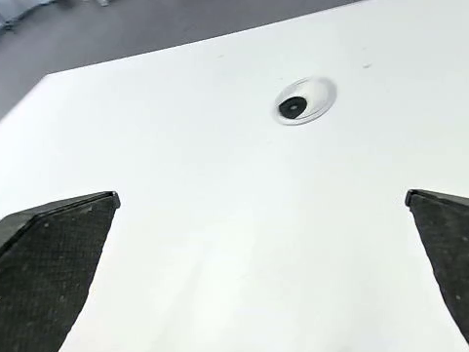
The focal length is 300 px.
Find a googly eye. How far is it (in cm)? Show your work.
Pixel: (304, 102)
Opposite edges: (273, 116), (335, 85)
Span in the image = sqrt((335 - 273)^2 + (116 - 85)^2) = 69 px
Physical span: about 7.1 cm
Distance = focal length * physical span / span in the image = 300 * 7.1 / 69 = 30.9 cm
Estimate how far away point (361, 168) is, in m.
0.23
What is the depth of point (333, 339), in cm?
17.4
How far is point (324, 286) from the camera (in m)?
0.19
